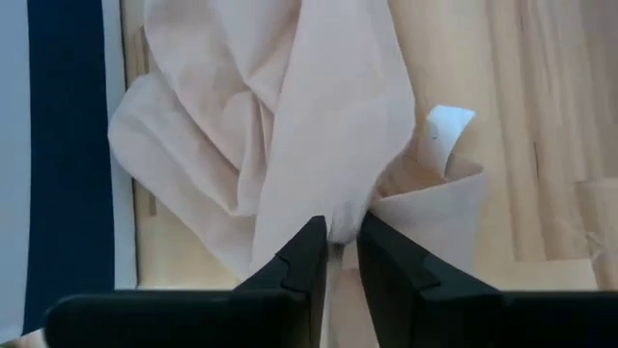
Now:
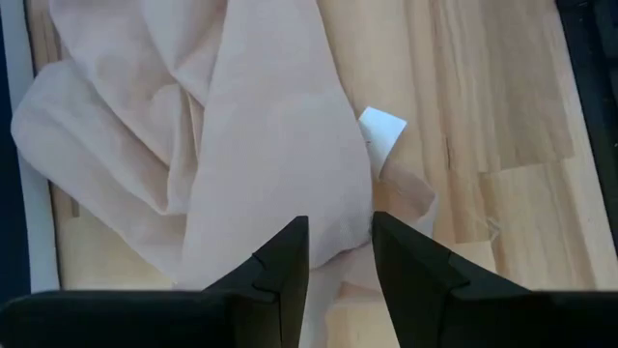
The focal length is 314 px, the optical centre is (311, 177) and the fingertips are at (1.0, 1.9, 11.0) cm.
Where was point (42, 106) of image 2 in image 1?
[132, 114]
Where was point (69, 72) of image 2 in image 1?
[156, 84]
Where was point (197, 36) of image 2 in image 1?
[270, 45]
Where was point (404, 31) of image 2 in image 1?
[484, 27]
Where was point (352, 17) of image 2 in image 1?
[427, 16]
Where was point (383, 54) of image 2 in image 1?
[461, 50]
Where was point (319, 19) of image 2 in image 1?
[389, 22]
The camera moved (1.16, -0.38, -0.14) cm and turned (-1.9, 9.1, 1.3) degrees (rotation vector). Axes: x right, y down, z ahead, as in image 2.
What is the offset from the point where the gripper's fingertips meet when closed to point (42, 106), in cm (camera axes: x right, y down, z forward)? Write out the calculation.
In image 1: (132, 114)
Lens distortion: small, but the parallax is too slight for a reliable depth
Depth ≈ 23.0 cm
Right of the camera ≈ -20.0 cm
Down from the camera ≈ -5.3 cm
From the fingertips = (right, down, depth) − fingertips = (-20.0, -5.3, 23.0) − (1.0, 1.9, 11.0) = (-21.0, -7.2, 12.0) cm
Between the fingers? no
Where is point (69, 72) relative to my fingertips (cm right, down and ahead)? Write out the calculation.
In image 1: (156, 84)
Lens distortion: small, but the parallax is too slight for a reliable depth
Depth ≈ 23.1 cm
Right of the camera ≈ -18.1 cm
Down from the camera ≈ -7.8 cm
From the fingertips = (right, down, depth) − fingertips = (-18.1, -7.8, 23.1) − (1.0, 1.9, 11.0) = (-19.1, -9.7, 12.1) cm
Between the fingers? no
